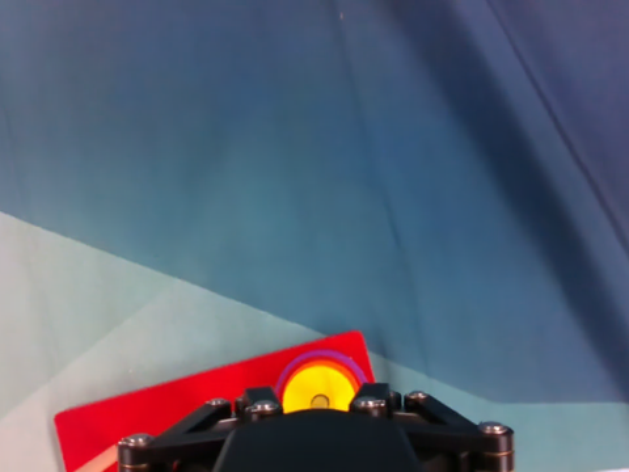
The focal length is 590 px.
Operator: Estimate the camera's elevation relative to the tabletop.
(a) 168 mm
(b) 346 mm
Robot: b
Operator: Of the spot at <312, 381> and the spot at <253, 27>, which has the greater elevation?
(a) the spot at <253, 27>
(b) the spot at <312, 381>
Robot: b
